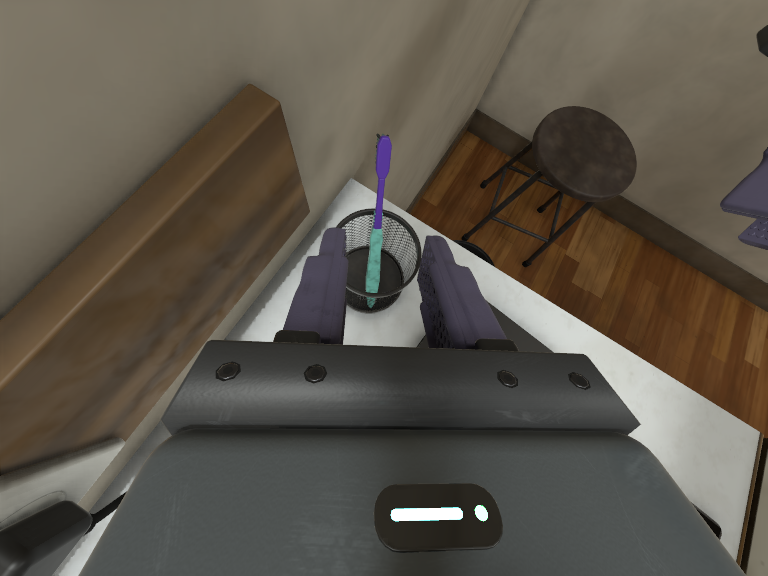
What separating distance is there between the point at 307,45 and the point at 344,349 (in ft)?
0.663

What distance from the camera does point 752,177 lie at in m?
0.159

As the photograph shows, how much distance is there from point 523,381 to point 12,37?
164 millimetres

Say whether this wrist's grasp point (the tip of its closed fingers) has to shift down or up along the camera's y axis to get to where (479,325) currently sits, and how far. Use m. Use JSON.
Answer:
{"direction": "down", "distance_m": 0.030}

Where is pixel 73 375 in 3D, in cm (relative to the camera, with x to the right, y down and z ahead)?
(-14.7, 4.1, 13.4)

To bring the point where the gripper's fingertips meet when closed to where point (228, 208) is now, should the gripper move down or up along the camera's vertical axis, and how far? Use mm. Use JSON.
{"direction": "up", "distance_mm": 28}

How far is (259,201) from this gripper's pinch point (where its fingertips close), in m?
0.097

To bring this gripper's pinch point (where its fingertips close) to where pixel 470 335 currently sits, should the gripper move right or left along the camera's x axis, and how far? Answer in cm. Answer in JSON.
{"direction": "right", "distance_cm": 2.8}

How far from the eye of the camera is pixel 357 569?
0.037 metres

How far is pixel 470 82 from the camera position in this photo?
0.767 metres

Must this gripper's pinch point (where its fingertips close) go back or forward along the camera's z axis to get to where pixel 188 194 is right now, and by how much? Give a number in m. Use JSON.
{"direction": "back", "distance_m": 0.018}

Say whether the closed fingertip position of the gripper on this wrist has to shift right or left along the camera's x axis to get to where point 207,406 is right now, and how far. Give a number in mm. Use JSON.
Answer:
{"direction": "left", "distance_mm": 32}

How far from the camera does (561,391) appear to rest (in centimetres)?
6.4

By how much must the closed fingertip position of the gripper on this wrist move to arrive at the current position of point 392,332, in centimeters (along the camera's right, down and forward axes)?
(1.0, 7.0, 17.7)

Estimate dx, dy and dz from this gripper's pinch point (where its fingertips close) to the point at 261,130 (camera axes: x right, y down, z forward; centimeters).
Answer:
(-6.6, -6.7, 0.0)

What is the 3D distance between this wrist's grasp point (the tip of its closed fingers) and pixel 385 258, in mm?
196

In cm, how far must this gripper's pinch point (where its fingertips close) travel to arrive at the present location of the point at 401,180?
58.5

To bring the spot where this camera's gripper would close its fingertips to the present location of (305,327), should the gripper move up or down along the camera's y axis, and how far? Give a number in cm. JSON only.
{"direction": "down", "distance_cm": 2.9}

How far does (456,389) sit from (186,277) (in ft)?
0.556

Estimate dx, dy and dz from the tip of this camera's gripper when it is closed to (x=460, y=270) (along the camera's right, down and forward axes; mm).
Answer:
(32, 10, -33)
